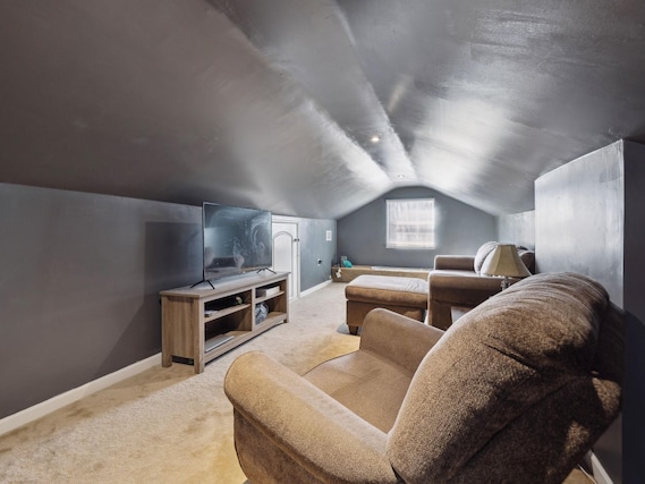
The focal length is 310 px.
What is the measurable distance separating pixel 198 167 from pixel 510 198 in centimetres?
349

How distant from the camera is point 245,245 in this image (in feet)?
10.6

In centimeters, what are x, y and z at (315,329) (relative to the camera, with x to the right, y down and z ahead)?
(-8, 99, 358)

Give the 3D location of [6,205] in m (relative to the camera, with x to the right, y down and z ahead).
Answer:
(-1.76, -0.20, 1.69)

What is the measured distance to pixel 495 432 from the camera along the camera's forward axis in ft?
2.17

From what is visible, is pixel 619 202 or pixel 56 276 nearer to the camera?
pixel 619 202

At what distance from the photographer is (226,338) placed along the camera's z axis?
291 centimetres

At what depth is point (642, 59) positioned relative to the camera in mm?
900

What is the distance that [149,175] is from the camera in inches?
88.3

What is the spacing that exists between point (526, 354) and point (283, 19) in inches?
61.5

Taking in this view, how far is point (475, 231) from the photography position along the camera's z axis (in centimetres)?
649

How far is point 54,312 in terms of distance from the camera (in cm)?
192

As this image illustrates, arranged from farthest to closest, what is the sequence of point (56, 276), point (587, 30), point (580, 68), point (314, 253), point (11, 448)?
point (314, 253) → point (56, 276) → point (11, 448) → point (580, 68) → point (587, 30)

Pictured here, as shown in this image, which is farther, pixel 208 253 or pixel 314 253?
pixel 314 253

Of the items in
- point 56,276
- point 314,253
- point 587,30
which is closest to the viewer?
point 587,30

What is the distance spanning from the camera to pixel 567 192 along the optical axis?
6.15 feet

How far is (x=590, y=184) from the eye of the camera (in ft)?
5.18

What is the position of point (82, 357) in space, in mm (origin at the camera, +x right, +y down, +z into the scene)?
(-1625, 780, 2072)

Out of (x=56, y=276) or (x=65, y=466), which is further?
(x=56, y=276)

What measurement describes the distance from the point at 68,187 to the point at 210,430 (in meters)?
1.73

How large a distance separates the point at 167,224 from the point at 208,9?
1847 millimetres

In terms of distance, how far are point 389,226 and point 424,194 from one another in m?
1.00

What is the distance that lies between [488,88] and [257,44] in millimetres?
1139
